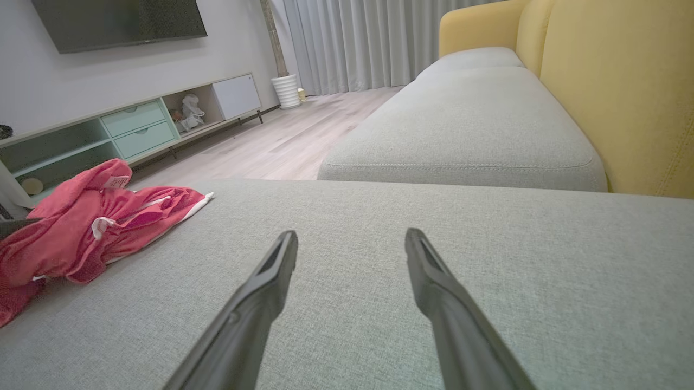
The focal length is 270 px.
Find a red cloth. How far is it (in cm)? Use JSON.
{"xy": [54, 249], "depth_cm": 27.3}
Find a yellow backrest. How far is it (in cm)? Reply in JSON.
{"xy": [618, 58], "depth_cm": 45.6}
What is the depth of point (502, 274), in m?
0.20
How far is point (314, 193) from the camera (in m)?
0.40
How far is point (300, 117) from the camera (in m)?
2.82
